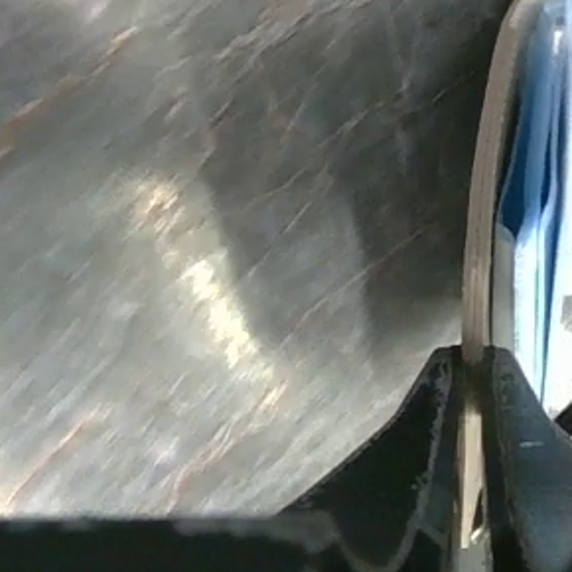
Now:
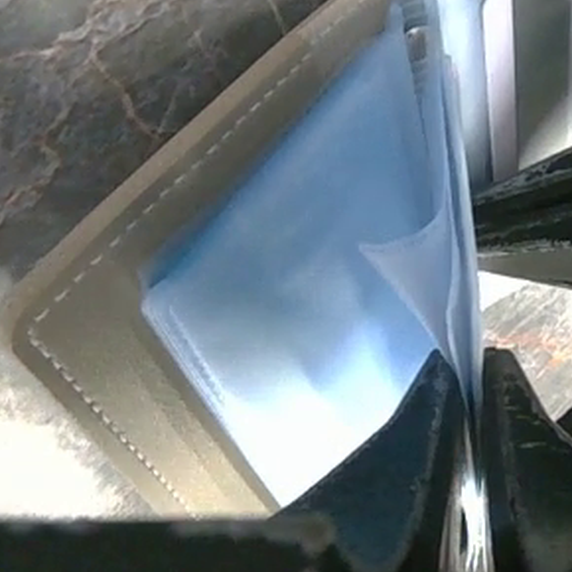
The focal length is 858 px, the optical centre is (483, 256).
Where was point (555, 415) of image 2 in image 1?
[551, 415]
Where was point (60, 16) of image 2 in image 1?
[239, 22]
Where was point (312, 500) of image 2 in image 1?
on the gripper
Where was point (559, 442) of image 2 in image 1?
on the gripper
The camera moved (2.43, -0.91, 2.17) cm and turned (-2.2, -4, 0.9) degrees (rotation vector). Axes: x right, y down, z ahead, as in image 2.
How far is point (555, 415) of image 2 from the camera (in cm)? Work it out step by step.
Match in image 1: (551, 415)
Lens distortion: small
Corrected for the turn = (551, 415) rotated by (2.2, 4, -0.9) degrees = (613, 381)
Disparity in x = 613 − 555 = 58 px
Pixels from centre = 613 − 483 = 130 px
Depth = (focal length × move right − pixels from centre × move ahead) / disparity = (858 × 2.43 − 130 × 2.17) / 58 = (2084.94 − 282.1) / 58 = 1802.84 / 58 = 31.1 cm
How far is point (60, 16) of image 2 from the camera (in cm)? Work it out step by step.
Match in image 1: (239, 22)
Lens distortion: small
Corrected for the turn = (239, 22) rotated by (2.2, 4, -0.9) degrees = (296, -6)
Disparity in x = 296 − 60 = 236 px
Pixels from centre = 296 − 483 = -187 px
Depth = (focal length × move right − pixels from centre × move ahead) / disparity = (858 × 2.43 − (-187) × 2.17) / 236 = (2084.94 − (-405.79)) / 236 = 2490.73 / 236 = 10.6 cm
